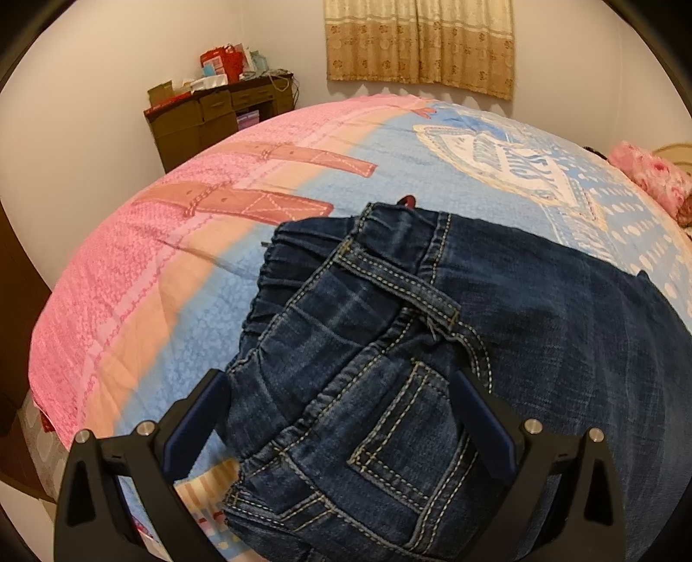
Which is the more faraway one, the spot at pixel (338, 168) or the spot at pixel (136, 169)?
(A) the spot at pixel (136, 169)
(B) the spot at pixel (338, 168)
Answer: A
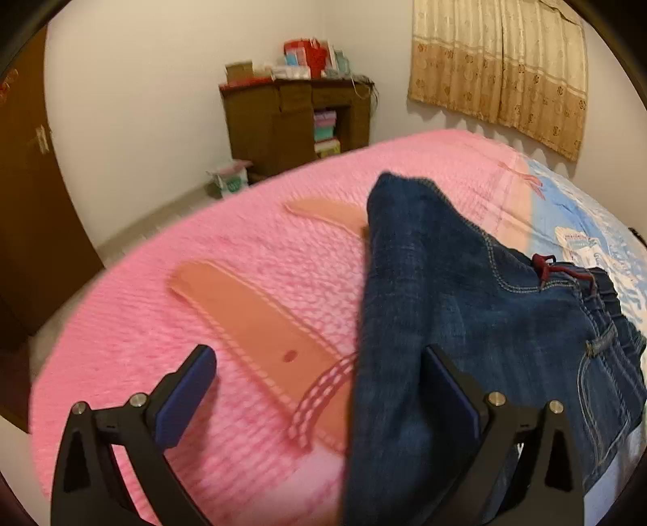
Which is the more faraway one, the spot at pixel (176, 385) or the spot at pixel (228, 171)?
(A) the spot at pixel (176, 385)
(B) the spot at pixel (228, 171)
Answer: B
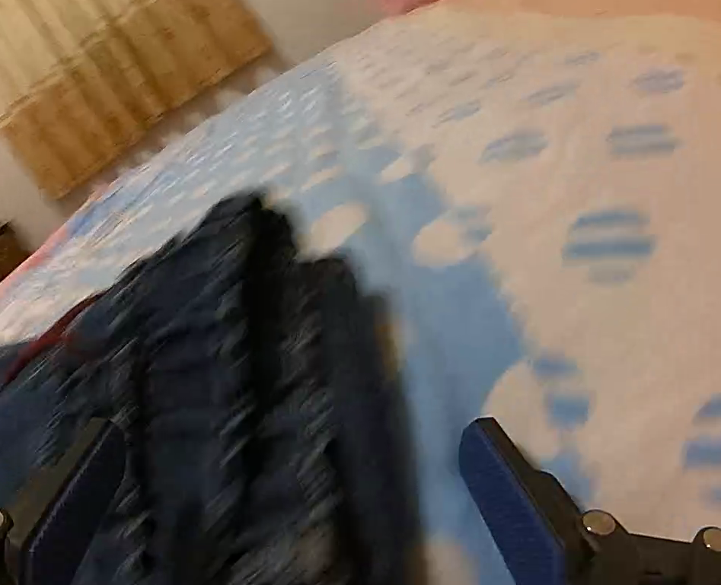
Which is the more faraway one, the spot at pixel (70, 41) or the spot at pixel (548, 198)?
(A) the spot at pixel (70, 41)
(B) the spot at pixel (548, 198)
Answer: A
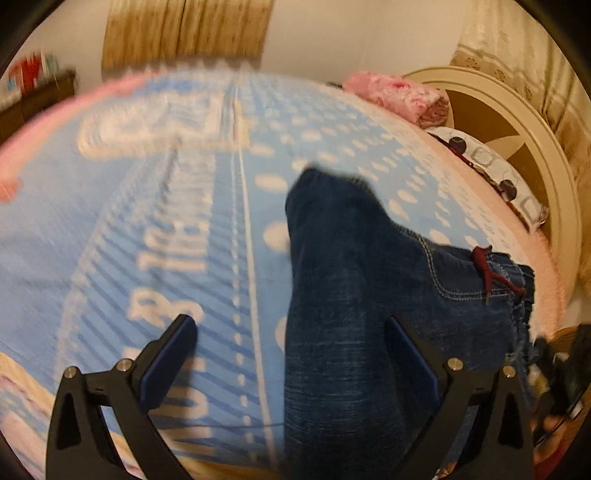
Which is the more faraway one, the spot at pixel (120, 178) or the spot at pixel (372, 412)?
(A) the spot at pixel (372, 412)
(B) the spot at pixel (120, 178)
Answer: B
